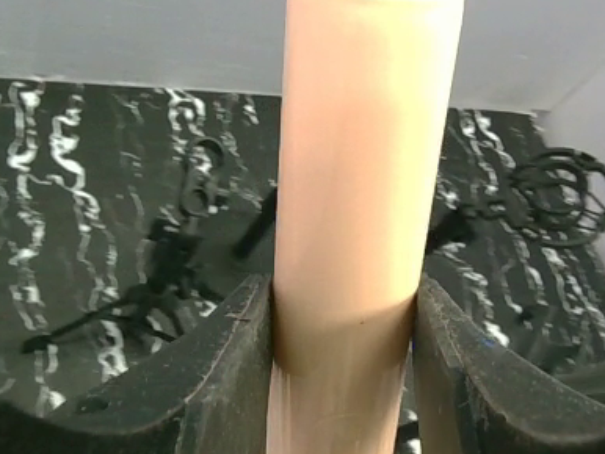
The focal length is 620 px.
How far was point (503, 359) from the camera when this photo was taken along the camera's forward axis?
0.297ft

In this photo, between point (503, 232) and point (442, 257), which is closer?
point (442, 257)

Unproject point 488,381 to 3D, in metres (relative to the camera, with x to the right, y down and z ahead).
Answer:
(0.025, 0.021, 0.081)

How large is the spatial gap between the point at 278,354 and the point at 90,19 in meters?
0.57

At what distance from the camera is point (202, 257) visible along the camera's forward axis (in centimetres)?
62.5

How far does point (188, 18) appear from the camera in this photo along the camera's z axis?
2.120 feet

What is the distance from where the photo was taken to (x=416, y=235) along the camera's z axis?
4.84 inches

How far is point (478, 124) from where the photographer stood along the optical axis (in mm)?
931

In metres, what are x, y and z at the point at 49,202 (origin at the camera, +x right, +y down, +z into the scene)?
(-0.241, -0.023, 0.605)

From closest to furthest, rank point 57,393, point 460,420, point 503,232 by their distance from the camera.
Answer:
point 460,420 → point 57,393 → point 503,232

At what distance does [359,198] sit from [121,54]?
2.024 feet

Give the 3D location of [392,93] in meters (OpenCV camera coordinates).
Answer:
(0.015, -0.023, 0.103)

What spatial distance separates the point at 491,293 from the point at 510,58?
0.34 m

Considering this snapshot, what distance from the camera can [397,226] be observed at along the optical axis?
0.385 feet

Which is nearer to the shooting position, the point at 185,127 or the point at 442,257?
the point at 185,127

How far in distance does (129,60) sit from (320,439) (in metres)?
0.61

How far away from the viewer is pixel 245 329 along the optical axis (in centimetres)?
10.8

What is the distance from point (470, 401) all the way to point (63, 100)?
2.183 ft

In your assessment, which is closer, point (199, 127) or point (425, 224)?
point (425, 224)

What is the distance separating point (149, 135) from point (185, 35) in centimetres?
11.5

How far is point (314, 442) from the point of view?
0.475ft

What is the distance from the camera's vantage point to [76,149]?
0.64 meters

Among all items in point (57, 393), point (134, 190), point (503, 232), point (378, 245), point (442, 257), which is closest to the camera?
point (378, 245)
